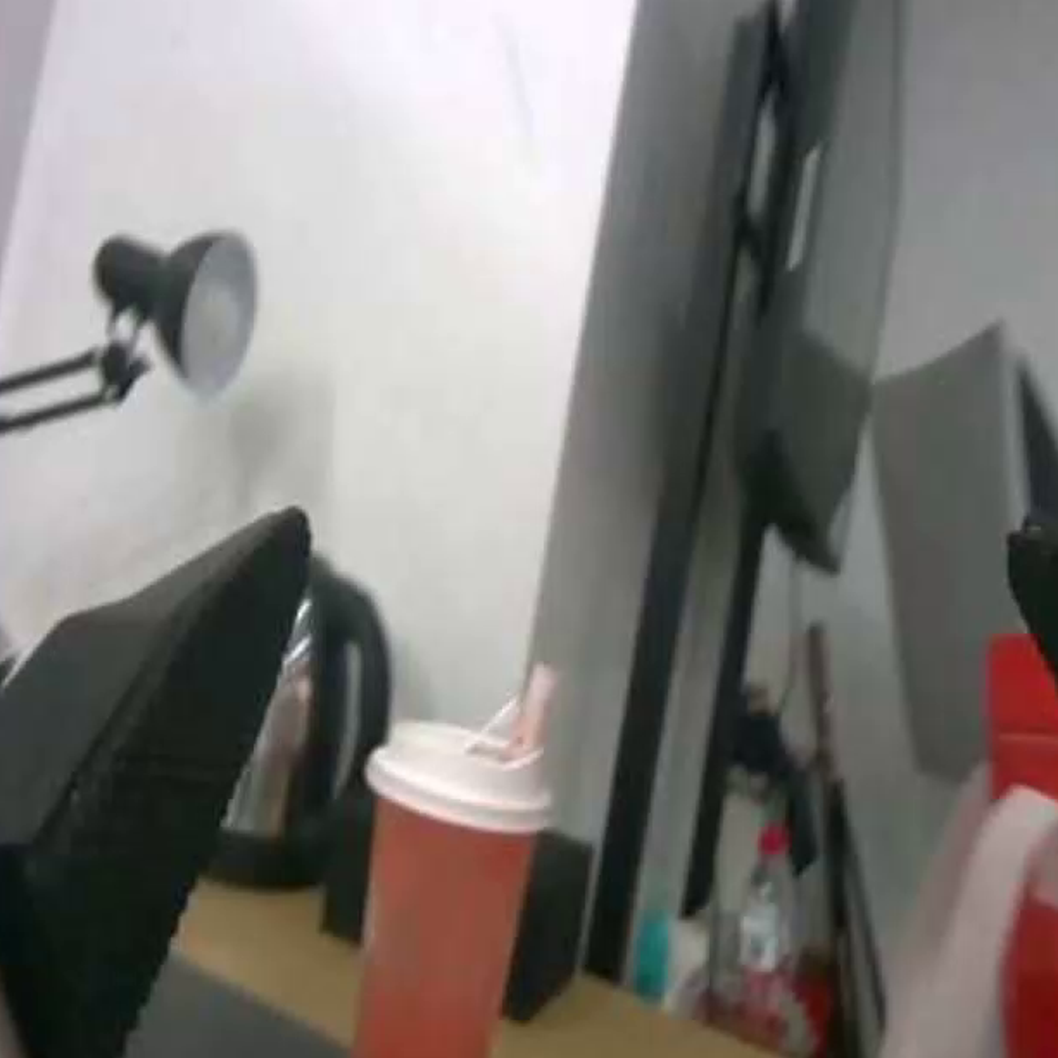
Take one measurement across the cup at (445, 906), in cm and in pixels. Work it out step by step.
Actual span ≈ 7.0 cm
Opposite edges: (367, 903), (520, 910)
Span in the image = √((520 - 367)² + (910 - 903)²) = 153 px
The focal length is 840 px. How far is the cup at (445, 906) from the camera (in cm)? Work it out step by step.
Distance = focal length · actual span / span in the image = 840 · 7.0 / 153 = 38.4 cm
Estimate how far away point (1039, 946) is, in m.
0.24
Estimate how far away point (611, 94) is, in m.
0.85
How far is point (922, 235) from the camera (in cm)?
259.3
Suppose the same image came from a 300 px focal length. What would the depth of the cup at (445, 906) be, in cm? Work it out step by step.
Distance = focal length · actual span / span in the image = 300 · 7.0 / 153 = 13.7 cm
